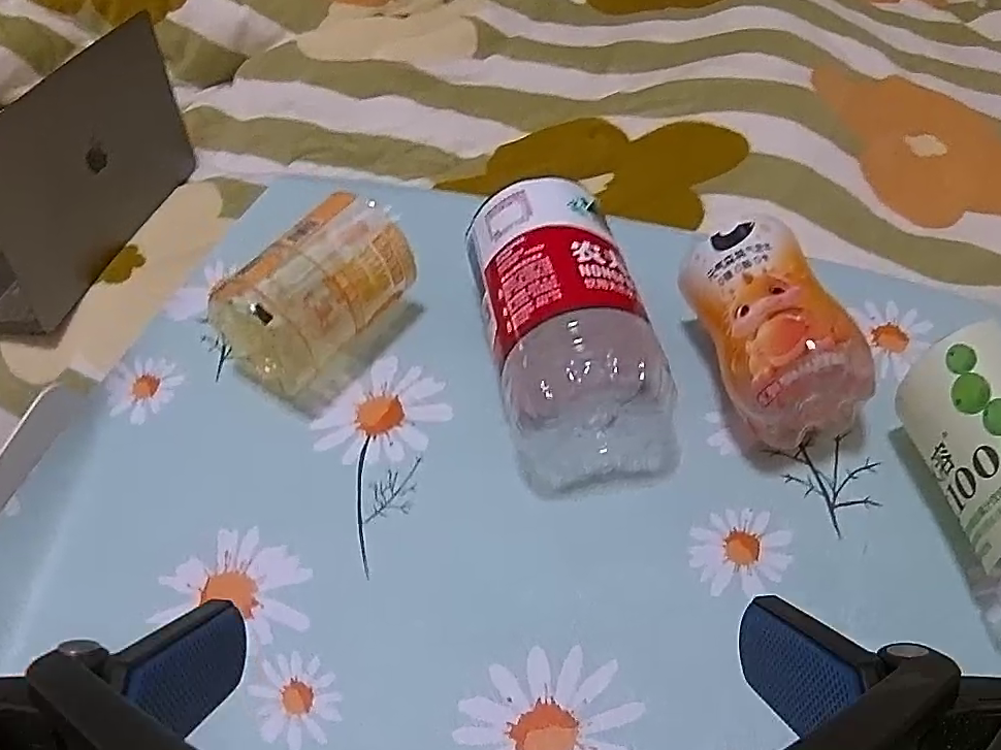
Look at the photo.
Measured from the camera, the closer of the orange cup at x=777, y=356 and the bed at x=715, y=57 is the orange cup.
The estimated depth of the daisy-print table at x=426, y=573 from the camera is 285 mm.
Measured end to end, the yellow cup at x=313, y=304 is approximately 94 mm.
Between the red-label cup at x=571, y=356 and the laptop, the greater distance from the camera belongs to the laptop.
The breadth of the yellow cup at x=313, y=304 is about 55 mm.
To fit around the red-label cup at x=571, y=356, the fingers should spread 60 mm.
